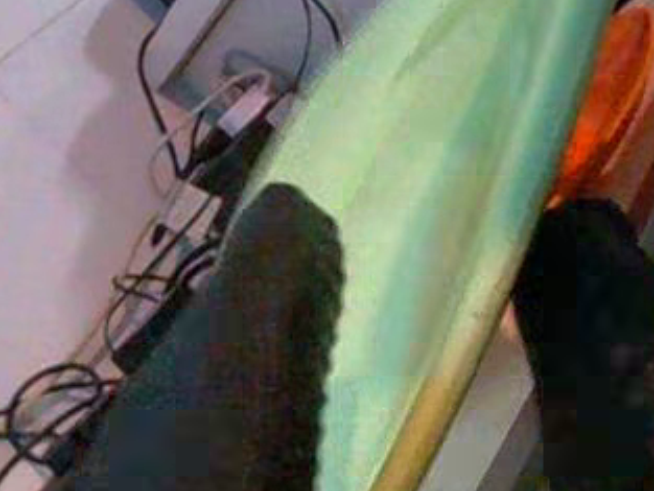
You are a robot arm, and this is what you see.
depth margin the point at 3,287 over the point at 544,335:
73.4 cm
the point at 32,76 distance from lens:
85.5 cm
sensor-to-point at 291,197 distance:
9.2 cm
